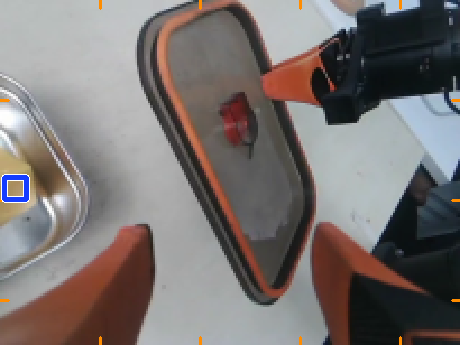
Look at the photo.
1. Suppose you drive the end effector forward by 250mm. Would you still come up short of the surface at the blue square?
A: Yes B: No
B
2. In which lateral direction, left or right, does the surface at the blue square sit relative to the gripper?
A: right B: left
B
